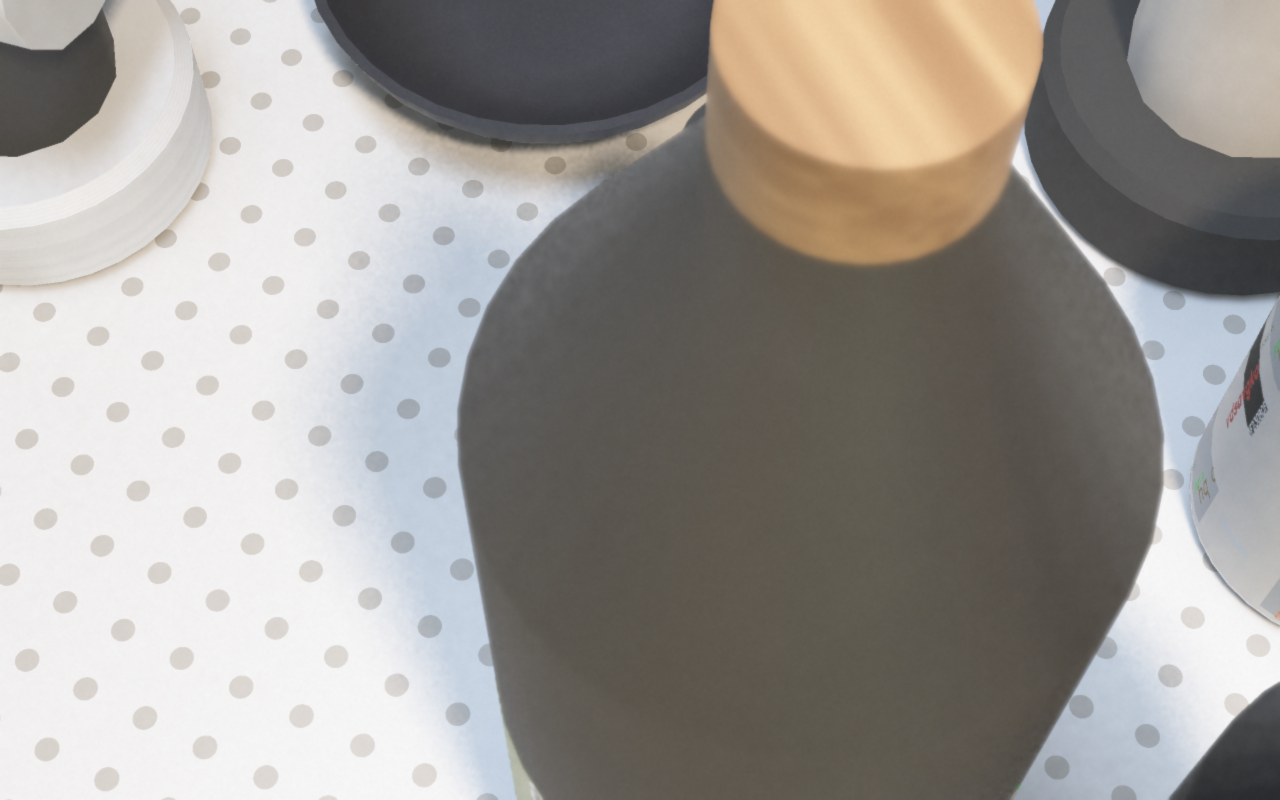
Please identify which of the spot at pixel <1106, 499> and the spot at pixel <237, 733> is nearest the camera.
the spot at pixel <1106, 499>
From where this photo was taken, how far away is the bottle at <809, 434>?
20.8 cm
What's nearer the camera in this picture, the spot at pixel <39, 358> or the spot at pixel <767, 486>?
the spot at pixel <767, 486>
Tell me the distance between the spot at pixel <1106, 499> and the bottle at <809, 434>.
4.6 cm
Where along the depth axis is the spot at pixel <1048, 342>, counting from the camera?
21.7 cm
